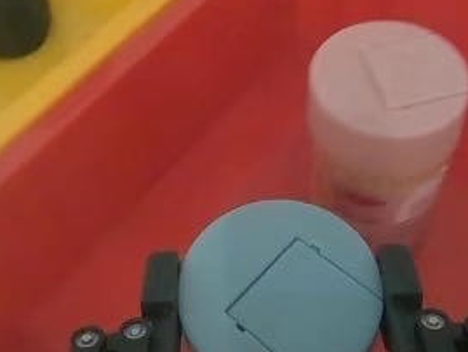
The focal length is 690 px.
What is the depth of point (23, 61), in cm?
37.5
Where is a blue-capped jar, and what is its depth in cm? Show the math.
Location: (279, 295)
Edges: (180, 306), (381, 306)
Size in pixels = 381 - 180 = 201 px
Actual size ~ 4.5 cm
Depth = focal length * actual size / size in pixels = 690 * 4.5 / 201 = 15.4 cm
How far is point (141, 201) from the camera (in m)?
0.307
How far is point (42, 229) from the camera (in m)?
0.260
